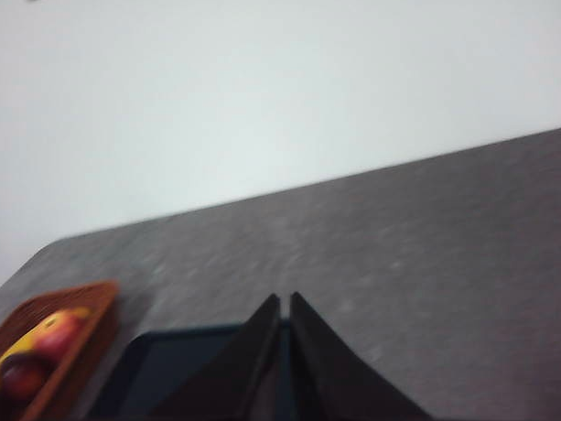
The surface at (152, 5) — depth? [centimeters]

69.0

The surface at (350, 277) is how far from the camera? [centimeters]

53.5

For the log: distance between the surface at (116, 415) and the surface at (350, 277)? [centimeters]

31.9

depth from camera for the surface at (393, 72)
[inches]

26.3

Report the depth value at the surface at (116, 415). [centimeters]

47.3

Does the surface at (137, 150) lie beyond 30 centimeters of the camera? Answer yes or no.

Yes

